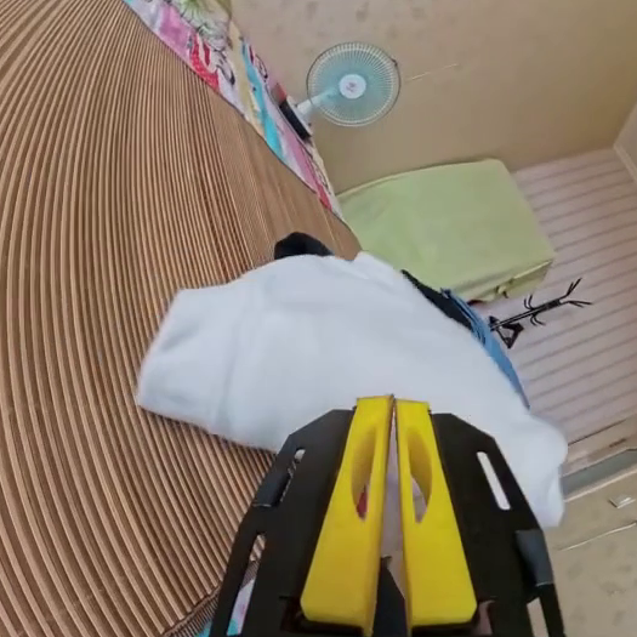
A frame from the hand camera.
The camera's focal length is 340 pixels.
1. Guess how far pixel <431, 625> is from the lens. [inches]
I'd say 1.7 inches.
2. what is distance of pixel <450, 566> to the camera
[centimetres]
Its depth is about 5.4 centimetres.
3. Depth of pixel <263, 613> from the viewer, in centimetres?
About 5.0 centimetres.
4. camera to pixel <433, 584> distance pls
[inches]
Approximately 2.0 inches.
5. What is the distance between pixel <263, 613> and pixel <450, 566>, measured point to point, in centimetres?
Estimated: 4.1 centimetres.
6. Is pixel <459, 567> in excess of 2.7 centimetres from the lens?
yep
